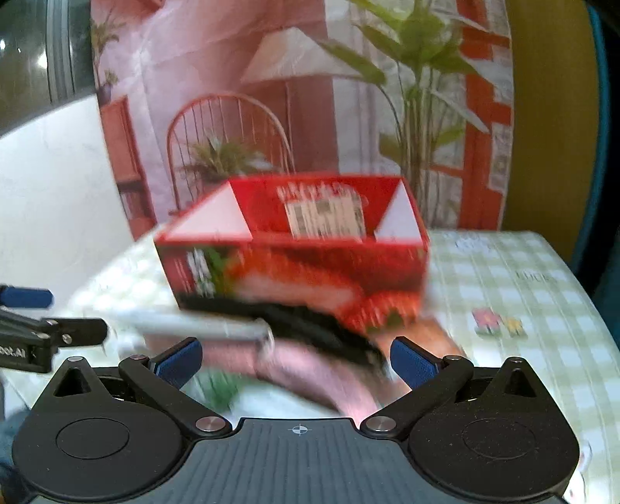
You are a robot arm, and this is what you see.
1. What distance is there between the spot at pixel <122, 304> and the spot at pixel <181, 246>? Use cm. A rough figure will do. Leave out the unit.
23
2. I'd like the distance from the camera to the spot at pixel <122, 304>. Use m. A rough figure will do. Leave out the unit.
0.44
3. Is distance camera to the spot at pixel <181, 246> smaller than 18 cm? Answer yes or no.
No
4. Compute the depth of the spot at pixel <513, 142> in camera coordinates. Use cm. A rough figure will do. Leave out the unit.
45
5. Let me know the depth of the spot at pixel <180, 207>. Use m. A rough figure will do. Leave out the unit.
0.89
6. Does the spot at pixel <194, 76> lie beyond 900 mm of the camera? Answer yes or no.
No
